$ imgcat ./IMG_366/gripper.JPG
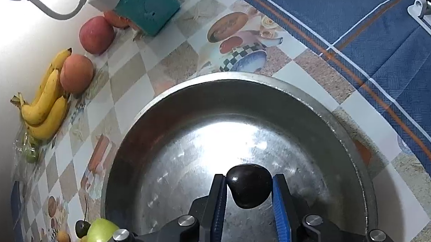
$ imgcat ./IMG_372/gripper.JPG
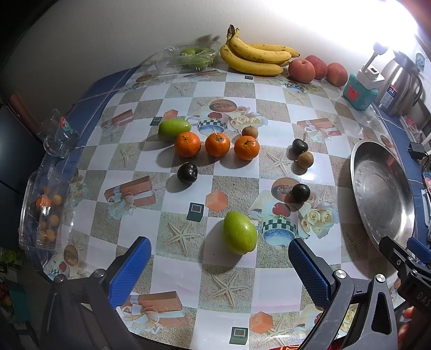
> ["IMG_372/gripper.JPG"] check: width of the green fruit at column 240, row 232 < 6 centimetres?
yes
